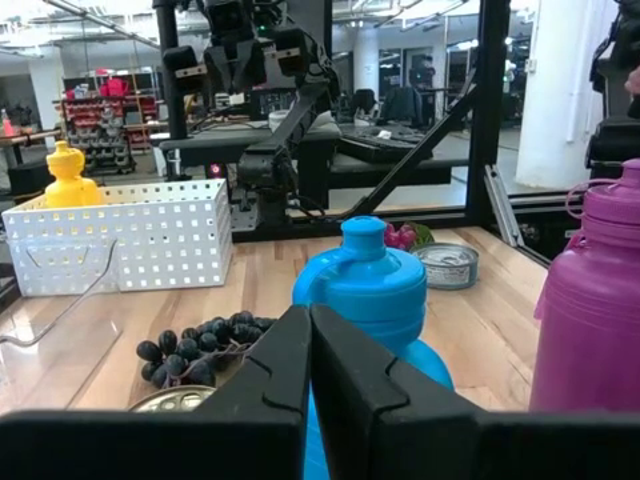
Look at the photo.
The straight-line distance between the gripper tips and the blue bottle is 70 millimetres.
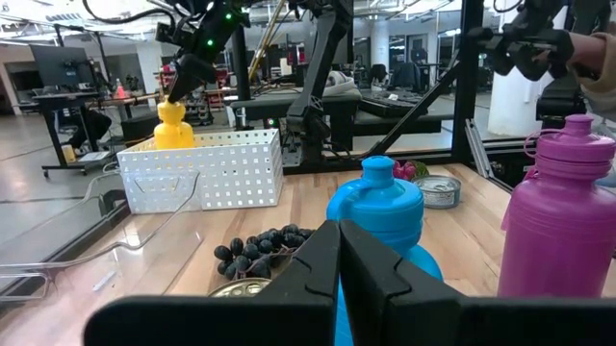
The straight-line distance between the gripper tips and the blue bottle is 97 millimetres.
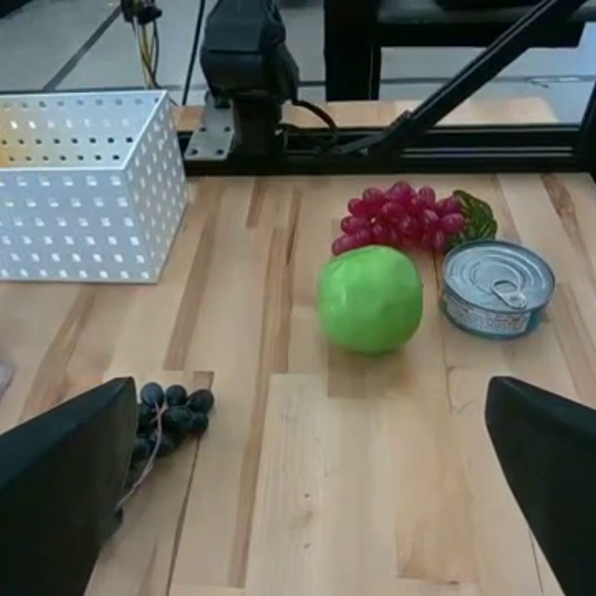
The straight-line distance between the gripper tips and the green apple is 274 millimetres.
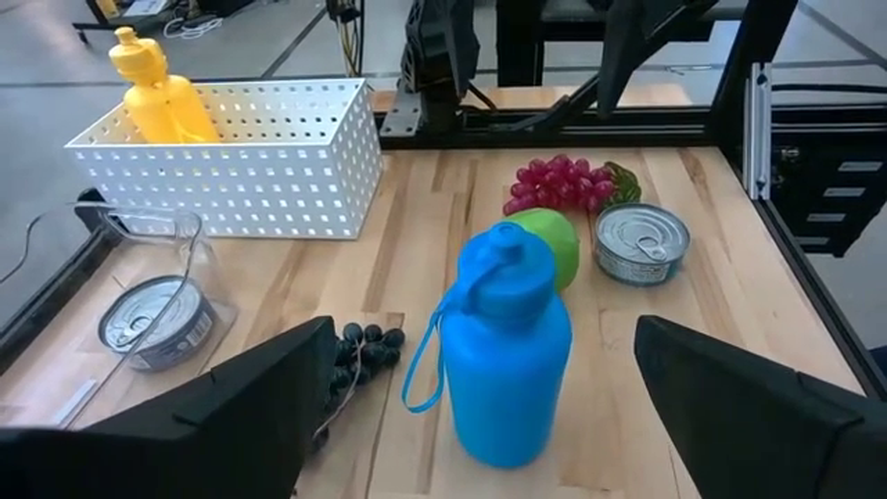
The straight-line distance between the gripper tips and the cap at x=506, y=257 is 101 millimetres.
